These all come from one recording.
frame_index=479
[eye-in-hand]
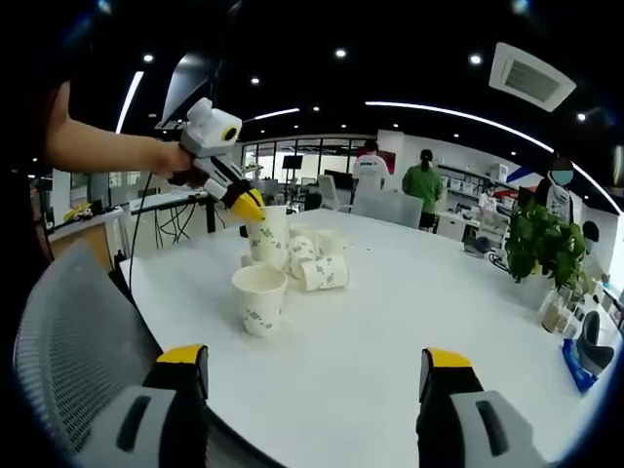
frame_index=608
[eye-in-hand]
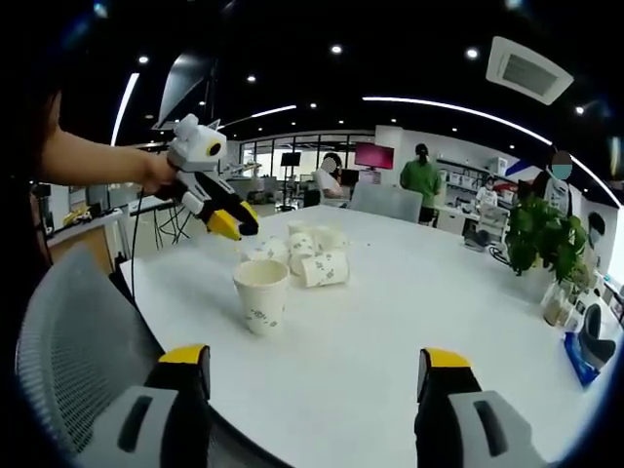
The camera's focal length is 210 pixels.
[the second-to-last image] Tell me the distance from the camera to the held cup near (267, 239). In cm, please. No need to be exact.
30

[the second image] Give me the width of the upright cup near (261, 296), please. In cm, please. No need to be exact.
6

